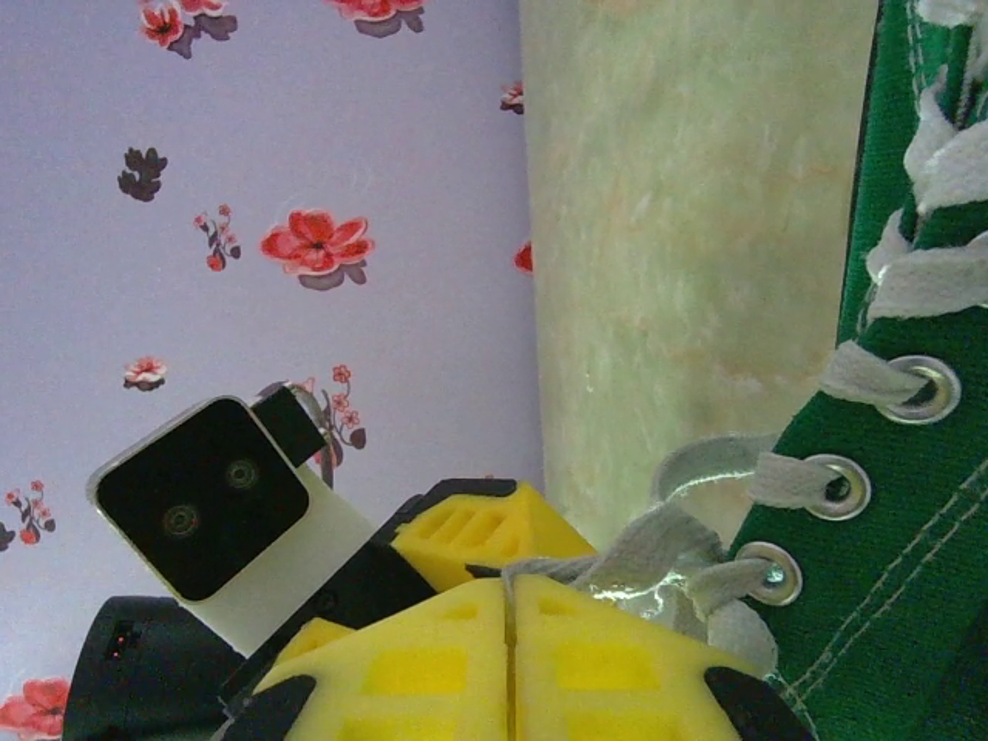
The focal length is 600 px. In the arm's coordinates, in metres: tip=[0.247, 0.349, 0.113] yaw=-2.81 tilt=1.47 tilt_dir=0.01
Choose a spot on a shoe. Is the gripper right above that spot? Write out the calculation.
Shoe: at (903, 510)
Spot straight below the gripper: (634, 597)
Gap right in the image: about 0.017 m
Gap up in the image: about 0.018 m
Image right, in the arm's axes = (cos(yaw), sin(yaw)) = (cos(-2.81), sin(-2.81)) = (-0.946, -0.326)
Image up, in the arm's axes = (-sin(yaw), cos(yaw)) = (0.326, -0.946)
Move = gap right * image right + gap up * image up = 0.017 * (-0.946, -0.326) + 0.018 * (0.326, -0.946) = (-0.010, -0.023) m
Goal = tip + move = (0.247, 0.349) + (-0.010, -0.023) = (0.237, 0.326) m
Length of the move = sqrt((-0.010)^2 + (-0.023)^2) = 0.025 m
Lined up (within 0.02 m)? 0.025 >= 0.02, so no
